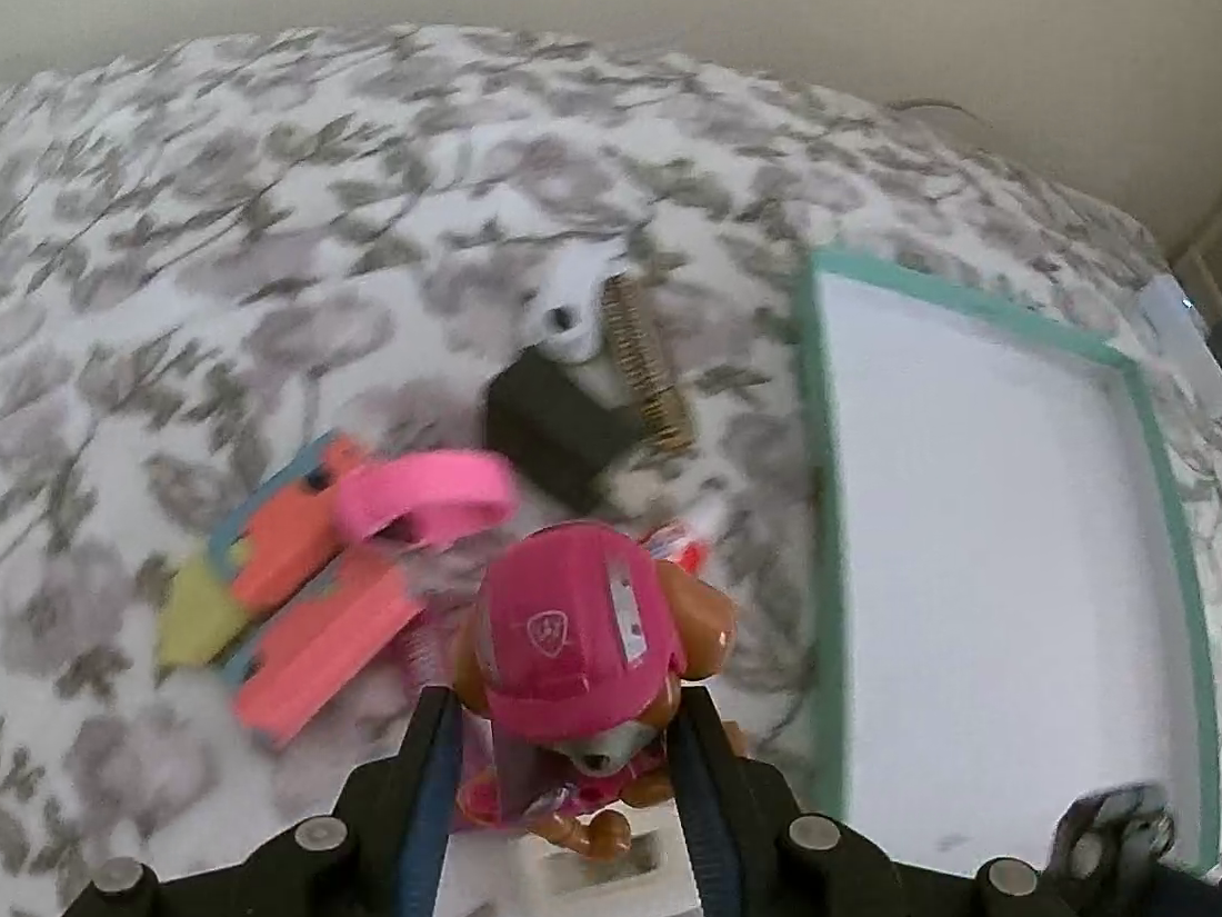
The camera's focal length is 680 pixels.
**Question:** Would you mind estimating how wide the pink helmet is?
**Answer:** About 0.028 m

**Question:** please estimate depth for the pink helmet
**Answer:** About 0.091 m

